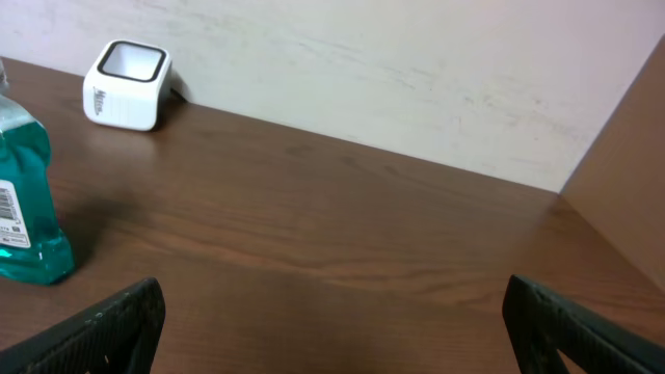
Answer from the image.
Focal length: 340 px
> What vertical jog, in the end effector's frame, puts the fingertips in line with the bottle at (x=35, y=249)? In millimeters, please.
down by 61 mm
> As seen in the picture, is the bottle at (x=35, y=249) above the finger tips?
yes
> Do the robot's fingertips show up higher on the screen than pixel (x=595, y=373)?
yes
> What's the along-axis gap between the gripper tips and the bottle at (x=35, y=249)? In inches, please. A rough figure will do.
4 in
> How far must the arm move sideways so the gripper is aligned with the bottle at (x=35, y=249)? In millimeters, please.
left by 197 mm
